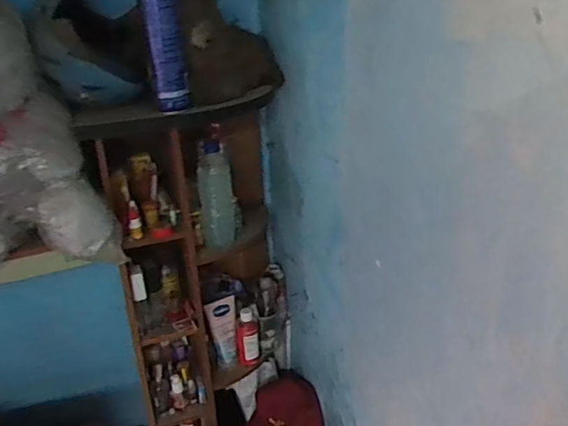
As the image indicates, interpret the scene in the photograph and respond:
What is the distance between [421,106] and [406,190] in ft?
0.445

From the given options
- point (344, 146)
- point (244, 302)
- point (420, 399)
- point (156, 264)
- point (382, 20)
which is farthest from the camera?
point (244, 302)

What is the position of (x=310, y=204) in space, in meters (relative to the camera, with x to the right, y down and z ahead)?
(0.057, -0.018, 1.157)

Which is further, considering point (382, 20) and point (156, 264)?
point (156, 264)

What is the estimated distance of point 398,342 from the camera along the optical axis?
2.895ft

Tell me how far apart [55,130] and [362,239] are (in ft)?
1.817

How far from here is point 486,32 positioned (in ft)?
1.911

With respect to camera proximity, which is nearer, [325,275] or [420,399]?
[420,399]

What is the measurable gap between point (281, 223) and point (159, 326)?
0.373 m

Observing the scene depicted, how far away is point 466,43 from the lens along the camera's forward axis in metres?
0.615

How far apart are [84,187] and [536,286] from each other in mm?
718

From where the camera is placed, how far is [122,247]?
3.347ft

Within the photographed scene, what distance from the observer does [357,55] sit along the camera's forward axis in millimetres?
853

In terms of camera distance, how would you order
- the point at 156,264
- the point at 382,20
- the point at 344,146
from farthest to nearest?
the point at 156,264 → the point at 344,146 → the point at 382,20

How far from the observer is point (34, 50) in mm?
900

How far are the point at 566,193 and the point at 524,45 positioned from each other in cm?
15.0

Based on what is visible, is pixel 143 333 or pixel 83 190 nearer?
pixel 83 190

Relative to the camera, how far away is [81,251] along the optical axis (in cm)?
95.4

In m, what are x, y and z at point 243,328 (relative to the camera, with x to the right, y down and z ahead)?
(-0.095, 0.269, 1.276)

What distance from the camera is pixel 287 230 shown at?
4.342ft

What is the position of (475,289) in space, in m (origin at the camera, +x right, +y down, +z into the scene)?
(0.236, 0.094, 0.675)

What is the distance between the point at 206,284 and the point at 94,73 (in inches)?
22.18

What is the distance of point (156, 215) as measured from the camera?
111.5cm
